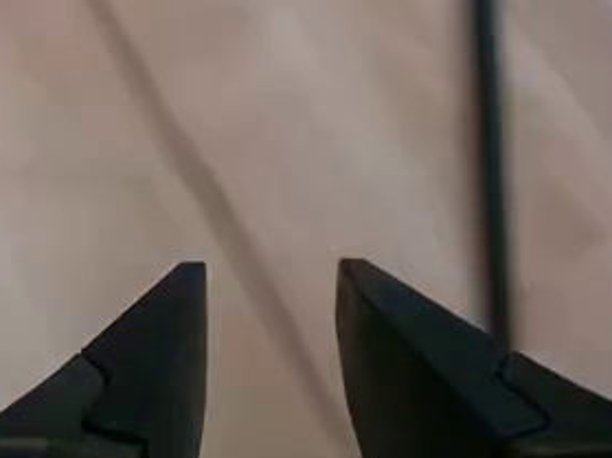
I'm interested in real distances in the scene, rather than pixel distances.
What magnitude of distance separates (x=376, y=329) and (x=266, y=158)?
0.287ft

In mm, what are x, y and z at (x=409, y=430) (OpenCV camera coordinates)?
(11, 22, 81)

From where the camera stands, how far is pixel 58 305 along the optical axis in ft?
0.530

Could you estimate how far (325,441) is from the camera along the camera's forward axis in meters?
0.155

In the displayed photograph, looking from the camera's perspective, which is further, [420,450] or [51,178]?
[51,178]

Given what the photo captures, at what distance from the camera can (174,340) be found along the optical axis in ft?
0.255

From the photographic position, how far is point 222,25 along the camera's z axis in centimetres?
17.7

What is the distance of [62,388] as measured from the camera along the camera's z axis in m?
0.066

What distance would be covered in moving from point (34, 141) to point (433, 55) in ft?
0.328

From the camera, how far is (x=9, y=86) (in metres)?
0.174

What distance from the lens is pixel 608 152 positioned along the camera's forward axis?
168 millimetres

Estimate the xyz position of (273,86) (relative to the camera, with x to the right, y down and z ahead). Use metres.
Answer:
(-0.008, -0.035, 0.173)

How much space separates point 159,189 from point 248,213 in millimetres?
22

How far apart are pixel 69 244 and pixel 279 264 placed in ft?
0.164

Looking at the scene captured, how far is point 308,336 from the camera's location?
0.523 feet

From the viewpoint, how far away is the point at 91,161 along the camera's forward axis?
0.555 feet

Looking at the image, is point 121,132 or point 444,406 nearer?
point 444,406

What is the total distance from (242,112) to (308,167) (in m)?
0.021

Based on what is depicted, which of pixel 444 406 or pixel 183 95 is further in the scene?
pixel 183 95

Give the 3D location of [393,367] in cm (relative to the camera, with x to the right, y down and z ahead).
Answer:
(1.0, 1.5, 8.3)

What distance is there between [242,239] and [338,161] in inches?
1.14
